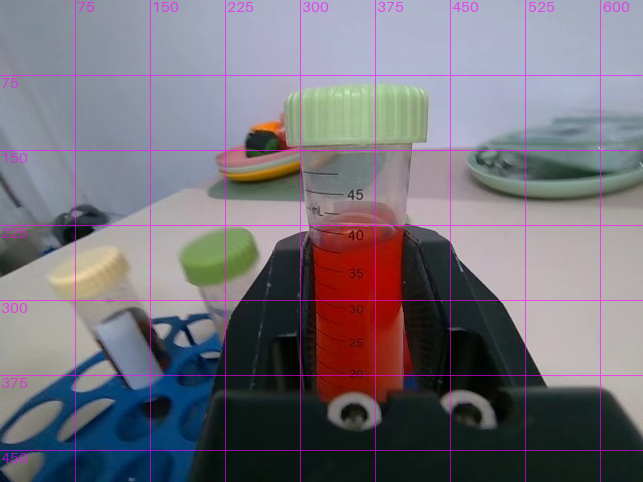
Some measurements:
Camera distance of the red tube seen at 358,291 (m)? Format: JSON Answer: {"result_m": 0.094}
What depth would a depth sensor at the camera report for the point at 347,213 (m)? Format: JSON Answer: {"result_m": 0.088}
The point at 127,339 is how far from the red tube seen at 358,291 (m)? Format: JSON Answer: {"result_m": 0.147}
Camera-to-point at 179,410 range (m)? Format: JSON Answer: {"result_m": 0.184}
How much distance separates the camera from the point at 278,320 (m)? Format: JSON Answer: {"result_m": 0.067}
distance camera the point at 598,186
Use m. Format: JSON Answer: {"result_m": 0.365}
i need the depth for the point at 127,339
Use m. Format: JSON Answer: {"result_m": 0.193}
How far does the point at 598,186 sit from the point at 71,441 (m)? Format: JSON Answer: {"result_m": 0.443}
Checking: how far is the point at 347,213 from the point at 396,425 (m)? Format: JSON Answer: {"result_m": 0.046}
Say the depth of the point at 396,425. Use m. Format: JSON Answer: {"result_m": 0.054}
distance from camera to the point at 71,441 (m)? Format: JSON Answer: {"result_m": 0.188}
